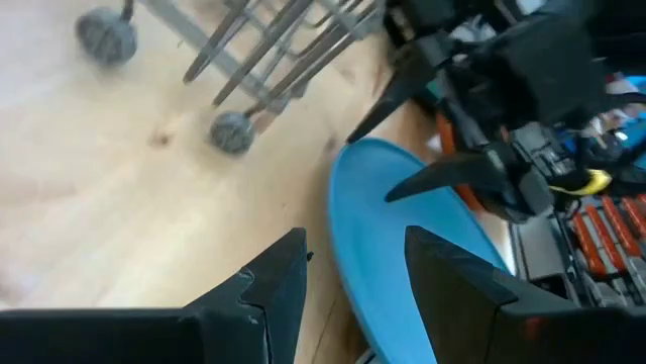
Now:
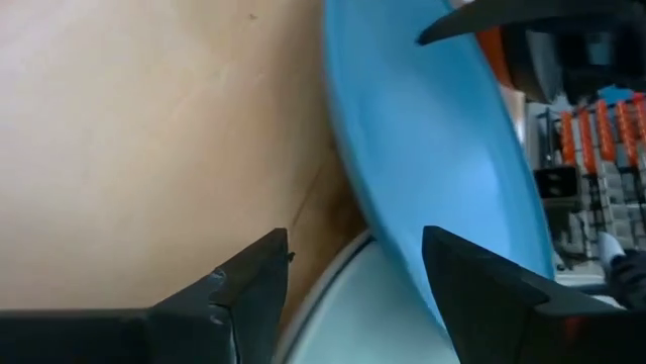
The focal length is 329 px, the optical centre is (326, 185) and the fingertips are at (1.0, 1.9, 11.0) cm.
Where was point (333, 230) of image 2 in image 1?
[347, 350]
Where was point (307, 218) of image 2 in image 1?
[327, 341]
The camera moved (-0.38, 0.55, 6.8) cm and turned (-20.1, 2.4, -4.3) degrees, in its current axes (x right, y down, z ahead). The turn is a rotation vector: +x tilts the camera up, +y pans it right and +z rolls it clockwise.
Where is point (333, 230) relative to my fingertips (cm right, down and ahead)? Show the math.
Same point in image 1: (347, 350)
Lens distortion: small
Corrected for the turn = (347, 350) rotated by (20.1, -2.4, 4.3) degrees = (325, 223)
Disparity in x = 325 - 333 = -8 px, too small to triangulate
Depth by eye ~ 14.2 cm
Right of the camera = (x - centre x) * depth / focal length = (333 - 326) * 14.2 / 329 = 0.3 cm
Down from the camera = (y - centre y) * depth / focal length = (230 - 185) * 14.2 / 329 = 1.9 cm
Offset = (right, down, depth) - fingertips = (0.3, 1.9, 14.2) - (1.0, 1.9, 11.0) = (-0.7, 0.0, 3.2) cm
Between the fingers? no
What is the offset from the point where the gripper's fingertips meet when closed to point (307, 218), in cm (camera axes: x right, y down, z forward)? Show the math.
Same point in image 1: (327, 341)
Lens distortion: small
Corrected for the turn = (327, 341) rotated by (20.1, -2.4, 4.3) degrees = (307, 215)
Disparity in y = 215 - 218 = -3 px, too small to triangulate
Depth by eye ~ 13.2 cm
Right of the camera = (x - centre x) * depth / focal length = (307 - 326) * 13.2 / 329 = -0.8 cm
Down from the camera = (y - centre y) * depth / focal length = (218 - 185) * 13.2 / 329 = 1.3 cm
Offset = (right, down, depth) - fingertips = (-0.8, 1.3, 13.2) - (1.0, 1.9, 11.0) = (-1.8, -0.6, 2.2) cm
Between the fingers? no
